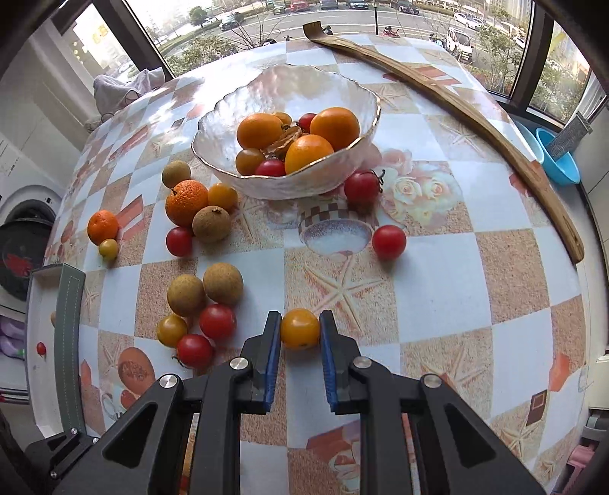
Report the depth value at point (413, 377).
Options: 109 mm | 77 mm | 154 mm
109 mm
What's the camera's distance to point (290, 228)?
Options: 75 mm | 154 mm | 317 mm
154 mm
What distance is point (266, 91) from the camera at?
Options: 160 mm | 298 mm | 1028 mm | 553 mm
160 mm
What's the distance from my viewpoint to point (212, 335)?
Options: 126 mm | 211 mm
126 mm
Compute the depth of point (385, 110) in camera coordinates.
Options: 175 mm | 247 mm | 88 mm | 124 mm
175 mm
